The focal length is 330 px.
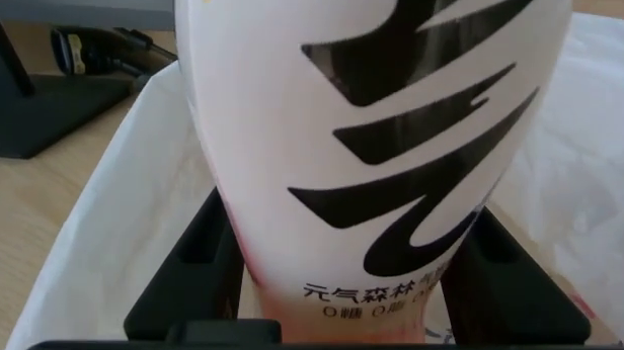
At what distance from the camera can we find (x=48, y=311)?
0.077 meters

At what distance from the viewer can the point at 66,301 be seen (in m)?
0.081

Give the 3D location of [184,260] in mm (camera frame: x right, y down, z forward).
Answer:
(-31, 21, 80)

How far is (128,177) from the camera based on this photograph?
99mm

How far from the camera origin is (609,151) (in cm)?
12.7

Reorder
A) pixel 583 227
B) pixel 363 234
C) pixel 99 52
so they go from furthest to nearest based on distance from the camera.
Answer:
1. pixel 99 52
2. pixel 583 227
3. pixel 363 234

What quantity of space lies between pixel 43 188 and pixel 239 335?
28.3 centimetres

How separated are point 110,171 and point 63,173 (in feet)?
0.773

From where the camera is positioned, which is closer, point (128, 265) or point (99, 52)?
point (128, 265)

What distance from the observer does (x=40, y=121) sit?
32.7 cm

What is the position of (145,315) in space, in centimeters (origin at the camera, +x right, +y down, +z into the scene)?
(-3.3, 2.8, 6.5)

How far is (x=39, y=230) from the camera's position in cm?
22.2

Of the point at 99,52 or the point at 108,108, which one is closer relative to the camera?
the point at 108,108

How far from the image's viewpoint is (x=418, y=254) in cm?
7.0

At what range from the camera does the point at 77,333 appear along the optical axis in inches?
3.33

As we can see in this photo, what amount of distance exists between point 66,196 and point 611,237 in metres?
0.334

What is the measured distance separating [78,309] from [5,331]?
13.0 cm

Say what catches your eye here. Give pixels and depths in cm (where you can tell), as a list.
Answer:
- bag (101, 197): 9.2 cm
- bottle (375, 147)
